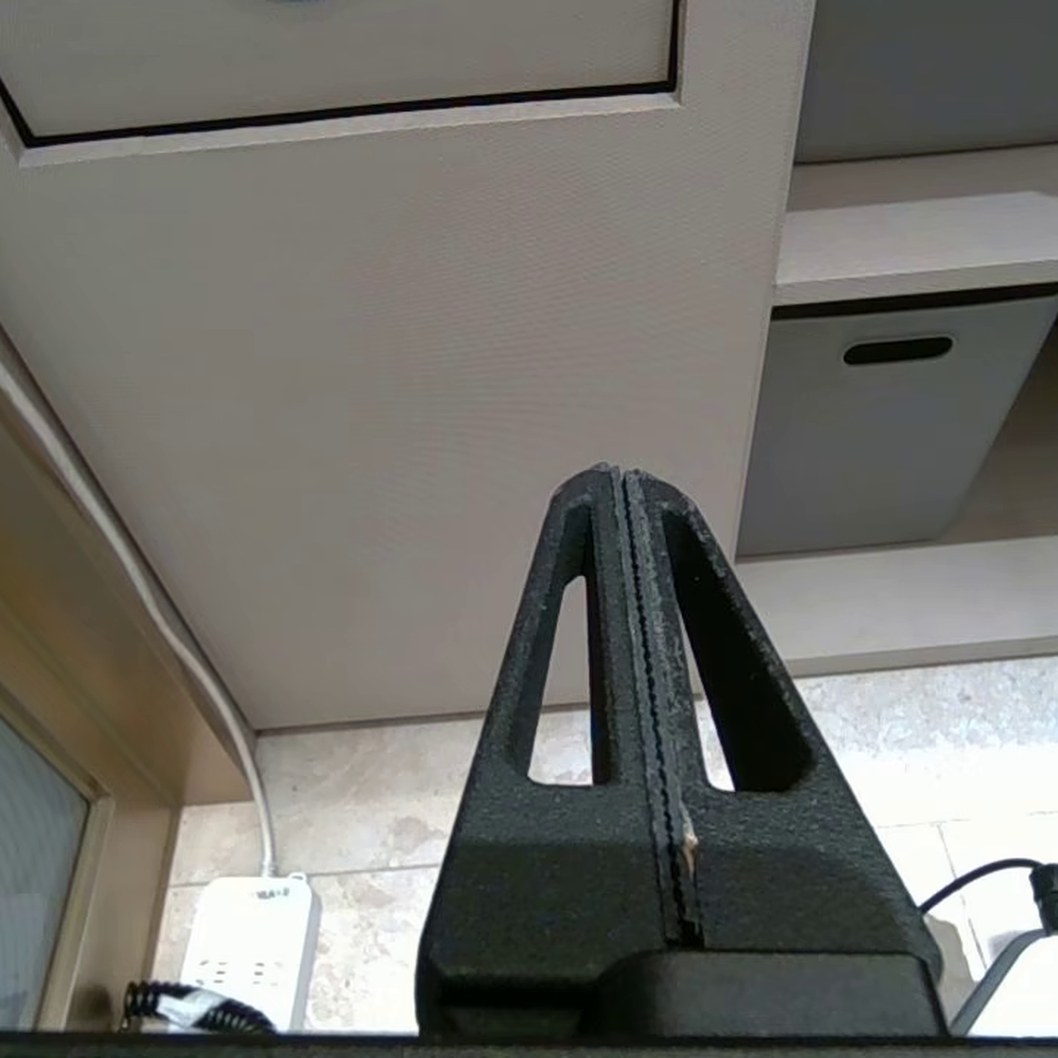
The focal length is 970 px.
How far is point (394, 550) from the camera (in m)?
0.64
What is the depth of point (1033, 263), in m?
0.57
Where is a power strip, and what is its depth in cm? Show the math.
Location: (259, 913)
Edge pixels: (190, 936), (314, 957)
Span in pixels = √((314 − 190)² + (957 − 936)²) = 126 px
Actual span ≈ 9.4 cm
Distance = focal length × actual span ÷ span in pixels = 970 × 9.4 ÷ 126 = 72.4 cm
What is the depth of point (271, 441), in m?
0.55
